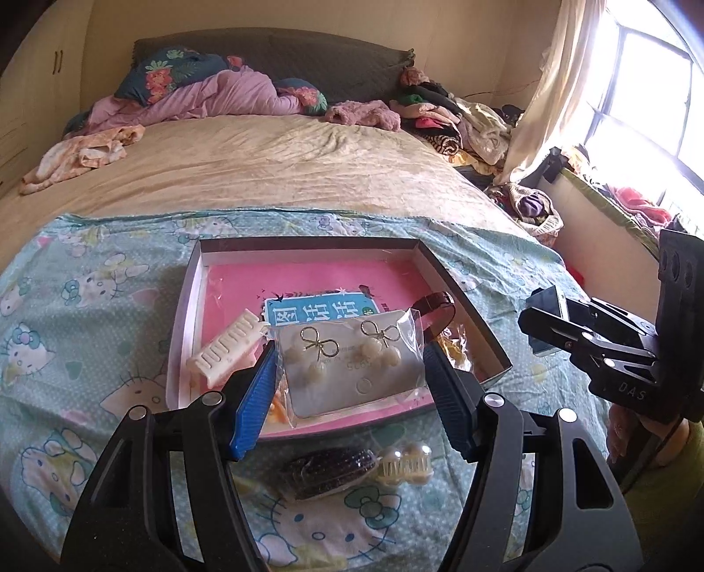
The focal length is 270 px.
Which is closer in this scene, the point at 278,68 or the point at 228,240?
the point at 228,240

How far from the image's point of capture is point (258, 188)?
48.9 cm

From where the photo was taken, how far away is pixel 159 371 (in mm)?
191

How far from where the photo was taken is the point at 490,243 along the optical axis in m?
0.53

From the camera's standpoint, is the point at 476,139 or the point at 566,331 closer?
the point at 566,331

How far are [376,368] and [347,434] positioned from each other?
108mm

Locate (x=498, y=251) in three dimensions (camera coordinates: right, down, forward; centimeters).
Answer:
(31.1, -6.2, 51.2)

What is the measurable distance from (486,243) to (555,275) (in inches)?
7.68

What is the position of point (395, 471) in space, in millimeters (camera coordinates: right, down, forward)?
(32, 138, 159)

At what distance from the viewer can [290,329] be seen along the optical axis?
11.1 centimetres

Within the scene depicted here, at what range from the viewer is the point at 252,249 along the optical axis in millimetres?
312

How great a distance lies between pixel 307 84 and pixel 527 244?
135.2 cm

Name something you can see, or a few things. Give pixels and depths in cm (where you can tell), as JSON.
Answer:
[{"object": "Hello Kitty sheet", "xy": [88, 317]}, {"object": "open box", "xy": [466, 303], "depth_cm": 30.1}, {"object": "pearl clip", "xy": [407, 458], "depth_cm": 16.8}]

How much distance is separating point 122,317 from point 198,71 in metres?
1.35

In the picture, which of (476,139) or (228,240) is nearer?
(228,240)

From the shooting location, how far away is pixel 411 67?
1.55 meters

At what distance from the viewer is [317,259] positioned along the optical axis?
348mm

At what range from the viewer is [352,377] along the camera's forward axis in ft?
0.36
